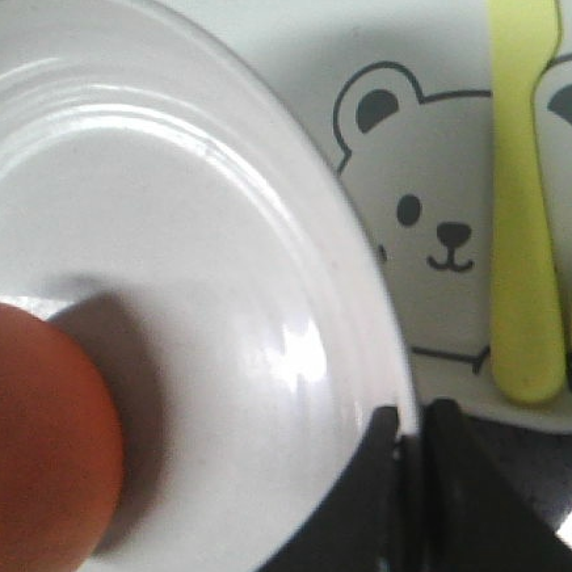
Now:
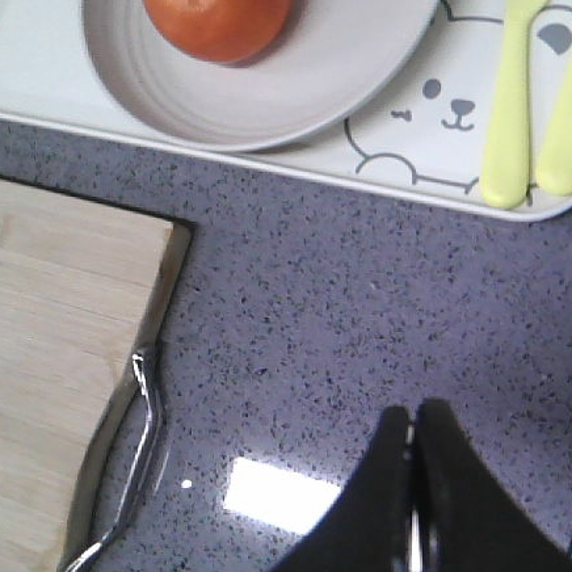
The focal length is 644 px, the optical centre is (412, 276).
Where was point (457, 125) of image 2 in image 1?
[449, 263]
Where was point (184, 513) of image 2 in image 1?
out of view
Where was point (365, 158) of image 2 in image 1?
hidden
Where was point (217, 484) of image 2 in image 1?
out of view
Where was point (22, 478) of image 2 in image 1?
out of view
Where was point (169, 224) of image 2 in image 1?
hidden
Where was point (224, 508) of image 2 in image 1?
out of view
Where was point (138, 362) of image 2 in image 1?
out of view
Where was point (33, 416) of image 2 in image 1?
out of view
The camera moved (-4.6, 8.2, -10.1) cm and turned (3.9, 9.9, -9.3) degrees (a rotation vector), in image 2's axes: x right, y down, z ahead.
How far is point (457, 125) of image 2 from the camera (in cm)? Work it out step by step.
Same point in image 1: (449, 263)
Lens distortion: small
Without the rotation = (449, 263) rotated by (-3.9, -9.9, 9.3) degrees = (336, 304)
Shift in y = 304 - 125 = 179 px
Pixels from centre = 304 - 276 = 28 px
Depth = (focal length * move down - pixels from centre * move ahead) / shift = (644 * 8.2 - 28 * (-10.1)) / 179 = (5280.8 - (-282.8)) / 179 = 5563.6 / 179 = 31.1 cm
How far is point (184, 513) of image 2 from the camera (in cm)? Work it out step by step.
Same point in image 1: out of view, so can't triangulate
Estimated depth ~ 30.1 cm
